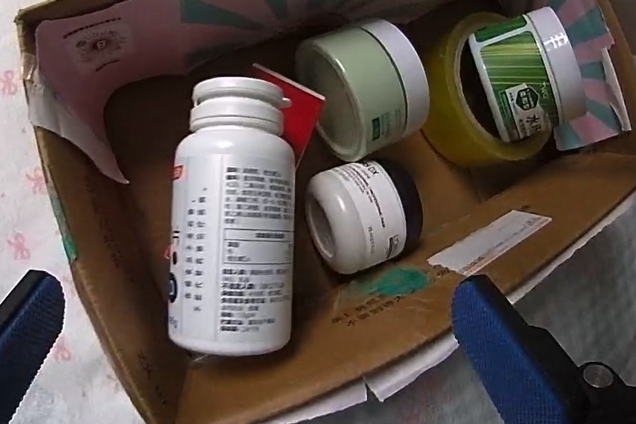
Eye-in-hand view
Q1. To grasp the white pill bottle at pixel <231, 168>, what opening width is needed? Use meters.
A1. roughly 0.046m

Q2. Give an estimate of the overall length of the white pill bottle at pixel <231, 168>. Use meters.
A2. roughly 0.105m

